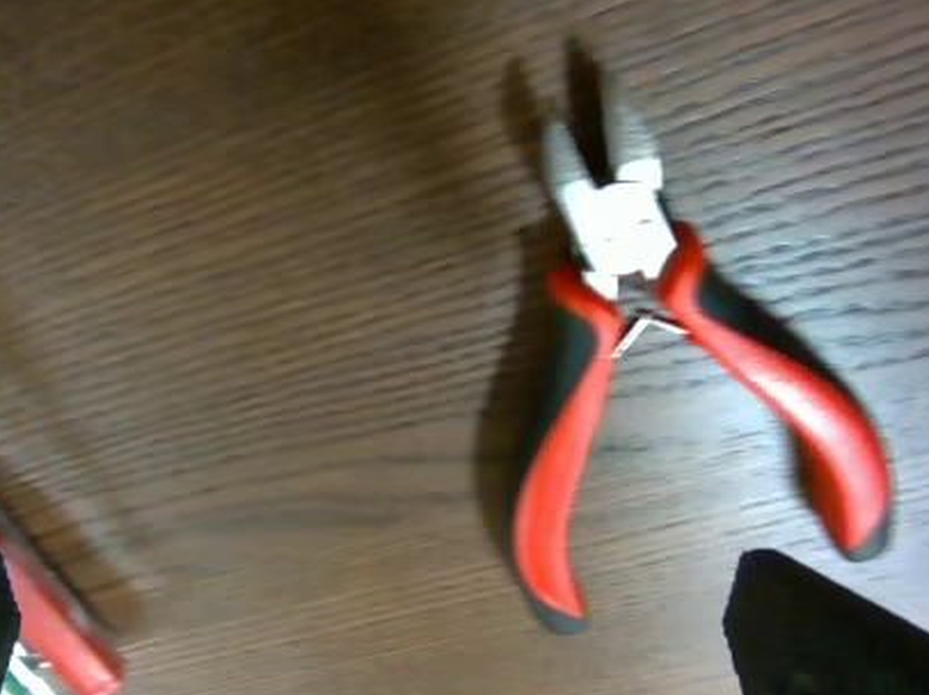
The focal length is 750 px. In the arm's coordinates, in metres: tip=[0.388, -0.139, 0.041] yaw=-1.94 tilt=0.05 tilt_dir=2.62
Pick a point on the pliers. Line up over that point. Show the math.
Pliers: pixel (639, 248)
Where the gripper would land: (369, 379)
Error right in the image ≈ 0.043 m
Error up in the image ≈ 0.030 m
Image right, in the arm's axes = (cos(yaw), sin(yaw)) = (cos(-1.94), sin(-1.94)) = (-0.361, -0.933)
Image up, in the arm's axes = (-sin(yaw), cos(yaw)) = (0.933, -0.361)
Move = error right × image right + error up × image up = 0.043 × (-0.361, -0.933) + 0.030 × (0.933, -0.361) = (0.012, -0.051) m
Target = tip + move = (0.388, -0.139) + (0.012, -0.051) = (0.400, -0.190) m
Distance to move = √(0.012² + (-0.051)²) = 0.052 m
Lined up to begin with (within 0.02 m)? 0.052 ≥ 0.02, so no
